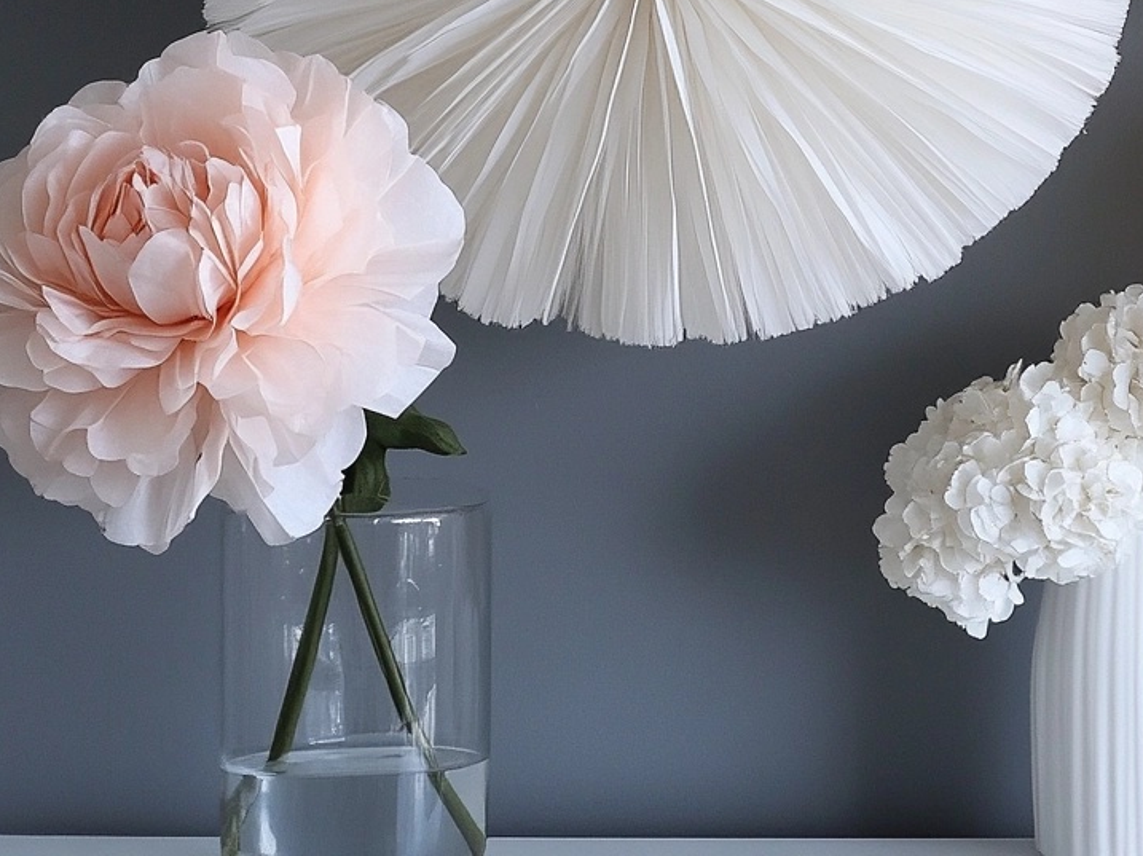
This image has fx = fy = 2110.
<question>Would a 44 cm slot accommodate the peach tissue paper flower at (206,292) widthwise? Write 1 for yes and 0 for no.</question>
<answer>1</answer>
<question>What width must the gripper clear to close on the green flower stem at (305,654)? In cm, please. Digits only.</question>
<answer>1.1</answer>
<question>How long would a straight line from the green flower stem at (305,654) to the peach tissue paper flower at (206,292) be? In cm, please. Digits only.</question>
<answer>24.1</answer>
<question>Measure how far the white hydrangea bloom at (1011,496) and the white flower cluster at (1102,443) are from each other. In cm, please. Digits only.</question>
<answer>5.4</answer>
<question>Which one's nearer, the peach tissue paper flower at (206,292) or the white hydrangea bloom at (1011,496)?</question>
<answer>peach tissue paper flower</answer>
